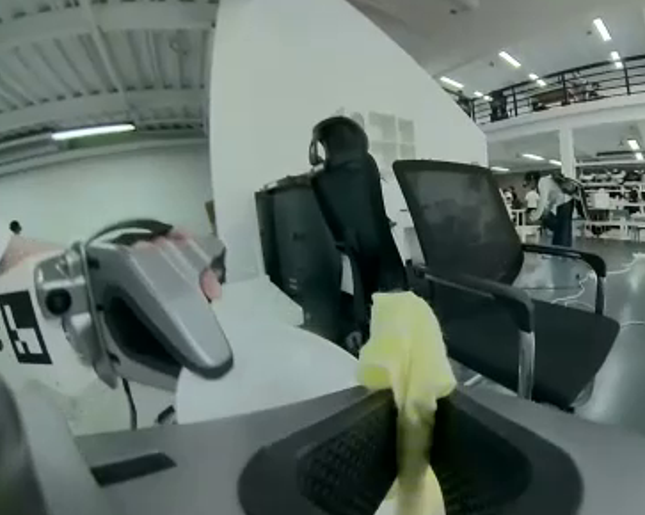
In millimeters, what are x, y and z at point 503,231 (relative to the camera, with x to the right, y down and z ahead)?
(651, -95, 821)

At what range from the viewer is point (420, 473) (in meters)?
0.09

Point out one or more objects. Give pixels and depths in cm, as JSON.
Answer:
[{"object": "yellow cloth", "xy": [407, 380], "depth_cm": 8.9}]

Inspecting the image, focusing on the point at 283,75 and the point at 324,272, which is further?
the point at 283,75

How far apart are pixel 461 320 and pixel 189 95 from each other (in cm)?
415.6

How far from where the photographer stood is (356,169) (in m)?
0.86

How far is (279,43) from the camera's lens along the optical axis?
1863 millimetres

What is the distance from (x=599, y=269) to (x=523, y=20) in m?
6.57

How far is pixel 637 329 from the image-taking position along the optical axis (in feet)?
2.84

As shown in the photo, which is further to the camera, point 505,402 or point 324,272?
point 324,272

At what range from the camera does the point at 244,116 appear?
5.624ft

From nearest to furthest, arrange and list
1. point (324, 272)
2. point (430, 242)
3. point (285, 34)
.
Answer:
point (430, 242) < point (324, 272) < point (285, 34)

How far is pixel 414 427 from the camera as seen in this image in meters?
0.09

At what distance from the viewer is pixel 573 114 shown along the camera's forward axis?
311.8 centimetres

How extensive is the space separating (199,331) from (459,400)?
0.426 ft

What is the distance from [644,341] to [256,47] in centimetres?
318.3

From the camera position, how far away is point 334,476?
6.7cm

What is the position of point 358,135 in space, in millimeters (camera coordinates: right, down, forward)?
(103, -416, 874)
